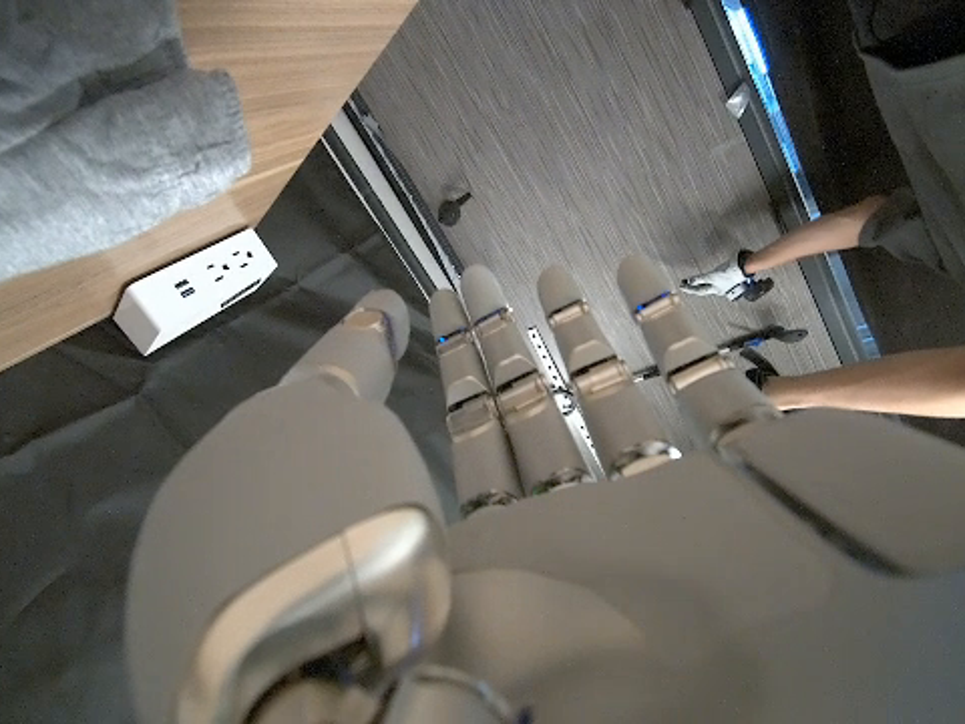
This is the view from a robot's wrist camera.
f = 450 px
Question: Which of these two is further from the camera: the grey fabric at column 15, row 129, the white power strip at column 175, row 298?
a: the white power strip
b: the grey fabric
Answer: a: the white power strip

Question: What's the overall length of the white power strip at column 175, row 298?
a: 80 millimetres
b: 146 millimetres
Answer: b: 146 millimetres

